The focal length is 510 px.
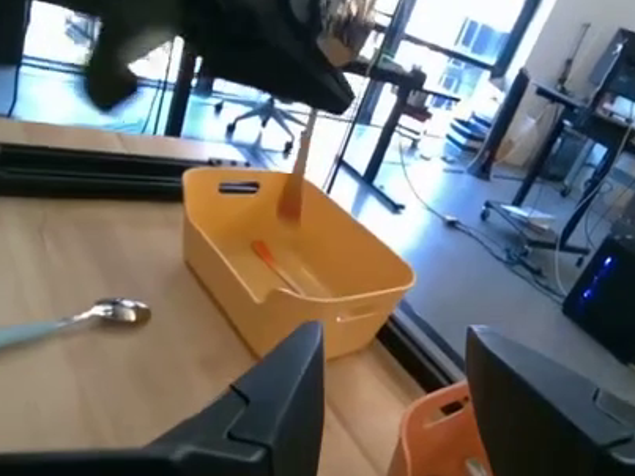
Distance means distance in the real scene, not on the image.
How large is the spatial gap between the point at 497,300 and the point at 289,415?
2730 mm

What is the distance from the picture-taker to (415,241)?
292.3cm

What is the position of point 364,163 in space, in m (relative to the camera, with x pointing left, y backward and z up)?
(-0.348, -3.665, 0.533)

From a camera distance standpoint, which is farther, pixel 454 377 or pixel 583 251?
pixel 583 251

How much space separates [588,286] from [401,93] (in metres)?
1.591

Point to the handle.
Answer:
(297, 177)

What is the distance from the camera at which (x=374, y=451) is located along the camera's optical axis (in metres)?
0.354

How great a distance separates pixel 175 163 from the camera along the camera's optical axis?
24.43 inches

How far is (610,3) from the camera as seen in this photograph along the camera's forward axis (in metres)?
4.864

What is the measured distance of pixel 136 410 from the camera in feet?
1.073

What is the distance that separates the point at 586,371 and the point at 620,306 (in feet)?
1.569

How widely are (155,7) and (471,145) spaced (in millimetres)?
4919

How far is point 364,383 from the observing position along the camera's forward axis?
0.414 m

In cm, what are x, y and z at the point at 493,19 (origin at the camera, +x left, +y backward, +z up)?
(-164.5, -466.7, 202.7)

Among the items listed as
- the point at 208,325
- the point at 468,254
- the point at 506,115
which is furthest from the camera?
the point at 506,115

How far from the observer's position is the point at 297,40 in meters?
0.262

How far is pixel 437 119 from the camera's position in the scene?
4.751 m

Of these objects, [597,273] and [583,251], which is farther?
[583,251]
